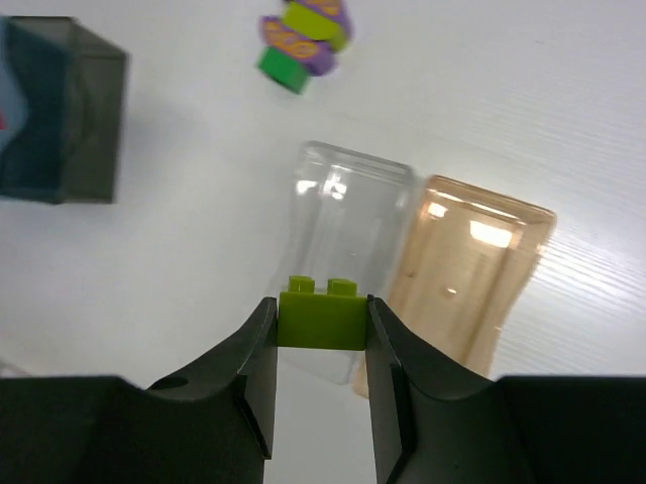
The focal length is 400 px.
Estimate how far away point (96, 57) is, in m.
0.357
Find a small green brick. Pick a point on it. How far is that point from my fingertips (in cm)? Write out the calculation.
Where the fingertips would meet: pixel (322, 304), depth ≈ 14.9 cm
Small green brick: pixel (277, 65), depth ≈ 31.6 cm
Ahead = object depth − fingertip depth = 31.6 − 14.9 = 16.7 cm
Right of the fingertips ≈ -4.0 cm
Down from the fingertips ≈ -16.7 cm
Distance = √(ahead² + right² + down²) = √(16.7² + (-4.0)² + (-16.7)²) = 24.0 cm
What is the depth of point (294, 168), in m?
0.349
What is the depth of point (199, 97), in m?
0.371
